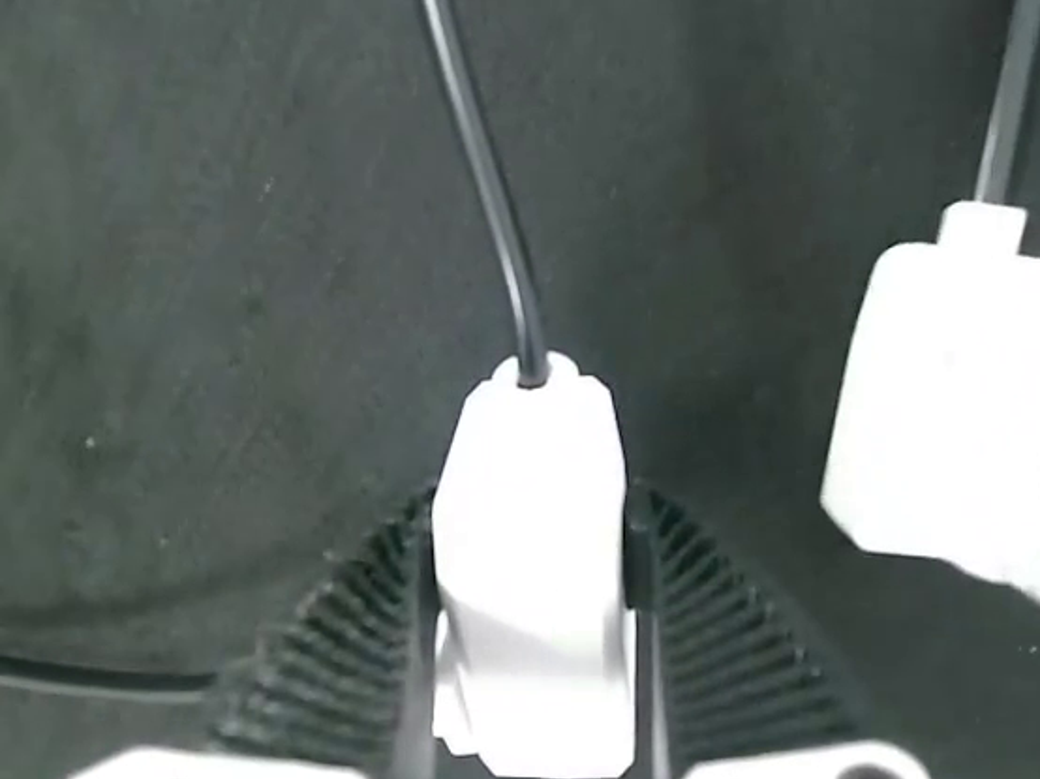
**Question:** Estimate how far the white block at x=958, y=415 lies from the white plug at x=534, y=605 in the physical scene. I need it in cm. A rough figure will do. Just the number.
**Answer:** 7

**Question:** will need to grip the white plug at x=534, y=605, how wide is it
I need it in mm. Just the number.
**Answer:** 24

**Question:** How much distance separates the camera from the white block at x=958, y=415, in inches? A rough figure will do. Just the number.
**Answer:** 5

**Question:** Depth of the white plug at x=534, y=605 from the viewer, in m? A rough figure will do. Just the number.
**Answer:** 0.11

